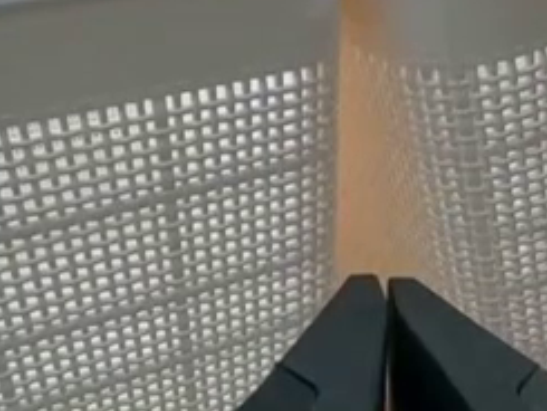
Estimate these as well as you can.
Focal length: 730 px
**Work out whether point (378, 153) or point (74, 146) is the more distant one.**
Point (378, 153)

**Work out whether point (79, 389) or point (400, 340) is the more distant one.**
Point (79, 389)

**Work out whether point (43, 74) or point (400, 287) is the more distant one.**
Point (43, 74)

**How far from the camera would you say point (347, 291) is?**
99 mm

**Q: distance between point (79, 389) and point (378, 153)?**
95 mm

